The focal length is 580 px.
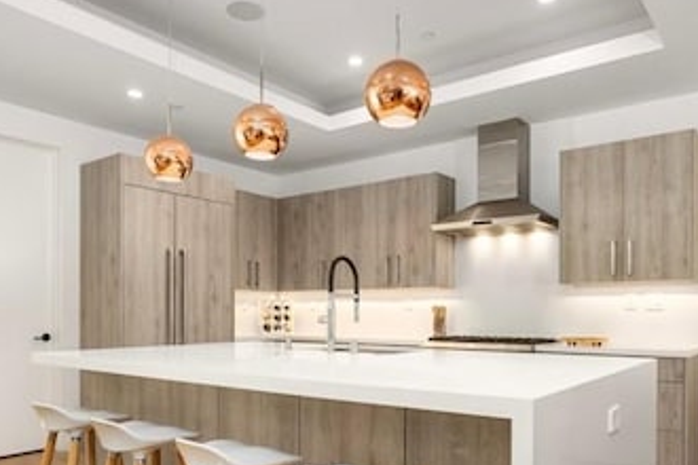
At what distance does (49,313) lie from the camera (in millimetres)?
4807

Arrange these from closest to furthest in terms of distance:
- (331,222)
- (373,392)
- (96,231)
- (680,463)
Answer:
(373,392)
(680,463)
(96,231)
(331,222)

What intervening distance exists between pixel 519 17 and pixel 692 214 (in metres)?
1.72

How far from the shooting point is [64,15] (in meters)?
3.45

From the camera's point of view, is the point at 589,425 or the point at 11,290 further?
the point at 11,290

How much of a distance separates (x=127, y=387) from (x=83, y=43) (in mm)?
2044

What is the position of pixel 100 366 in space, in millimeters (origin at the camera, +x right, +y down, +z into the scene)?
(-1019, 564, 2361)

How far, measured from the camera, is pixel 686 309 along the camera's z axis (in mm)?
4098

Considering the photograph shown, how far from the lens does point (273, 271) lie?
20.6ft

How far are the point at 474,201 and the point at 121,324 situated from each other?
3120mm

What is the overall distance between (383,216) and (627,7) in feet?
8.30

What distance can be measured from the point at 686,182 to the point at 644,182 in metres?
0.26

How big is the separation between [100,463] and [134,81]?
2.55 meters

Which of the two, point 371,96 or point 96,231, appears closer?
point 371,96

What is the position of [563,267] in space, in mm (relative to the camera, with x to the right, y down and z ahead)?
(1618, 288, 4359)

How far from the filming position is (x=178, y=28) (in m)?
4.12

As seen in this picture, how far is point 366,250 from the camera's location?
556 cm

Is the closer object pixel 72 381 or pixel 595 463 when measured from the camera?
pixel 595 463

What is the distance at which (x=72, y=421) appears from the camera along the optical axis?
2.42m

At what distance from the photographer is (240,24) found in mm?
4039

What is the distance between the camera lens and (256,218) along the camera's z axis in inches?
241

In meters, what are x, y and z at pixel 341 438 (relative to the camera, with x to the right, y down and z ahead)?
(-0.03, 0.74, 2.00)

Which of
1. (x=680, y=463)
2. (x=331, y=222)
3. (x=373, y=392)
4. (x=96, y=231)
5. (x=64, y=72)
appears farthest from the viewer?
(x=331, y=222)
